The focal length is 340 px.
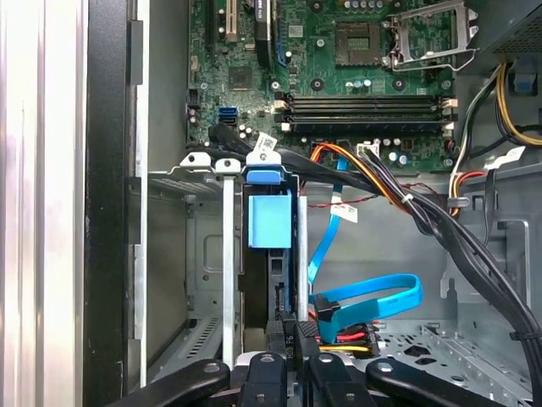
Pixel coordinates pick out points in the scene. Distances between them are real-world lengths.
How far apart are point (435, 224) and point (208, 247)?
19.7 centimetres

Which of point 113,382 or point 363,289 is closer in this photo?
point 113,382

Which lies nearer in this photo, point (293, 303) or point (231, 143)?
point (293, 303)

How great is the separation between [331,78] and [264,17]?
0.304 ft

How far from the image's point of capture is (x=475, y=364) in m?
0.233

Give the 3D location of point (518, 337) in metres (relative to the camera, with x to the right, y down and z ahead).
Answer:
(0.142, 0.074, 0.189)

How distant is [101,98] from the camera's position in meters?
0.154

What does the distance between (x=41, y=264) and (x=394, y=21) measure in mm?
412

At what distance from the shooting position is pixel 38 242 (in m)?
0.333

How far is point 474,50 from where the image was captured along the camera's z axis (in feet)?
0.916

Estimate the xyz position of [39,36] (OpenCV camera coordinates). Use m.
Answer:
(-0.235, -0.174, 0.339)

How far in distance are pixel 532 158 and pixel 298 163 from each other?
20.0 centimetres

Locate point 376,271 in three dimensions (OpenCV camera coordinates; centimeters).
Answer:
(10.3, 6.2, 32.2)

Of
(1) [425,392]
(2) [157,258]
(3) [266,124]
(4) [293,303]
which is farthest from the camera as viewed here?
(3) [266,124]

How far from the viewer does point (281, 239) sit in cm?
16.6

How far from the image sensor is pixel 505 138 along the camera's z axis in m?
0.307

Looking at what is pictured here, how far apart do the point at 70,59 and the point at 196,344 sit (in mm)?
306

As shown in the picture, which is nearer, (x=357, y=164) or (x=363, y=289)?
(x=363, y=289)

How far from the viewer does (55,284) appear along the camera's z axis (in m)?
0.331

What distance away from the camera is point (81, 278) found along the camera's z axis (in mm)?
330

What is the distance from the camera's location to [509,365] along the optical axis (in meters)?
0.238

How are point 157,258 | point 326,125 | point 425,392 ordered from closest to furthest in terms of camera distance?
1. point 425,392
2. point 157,258
3. point 326,125

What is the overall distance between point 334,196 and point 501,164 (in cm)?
12.0
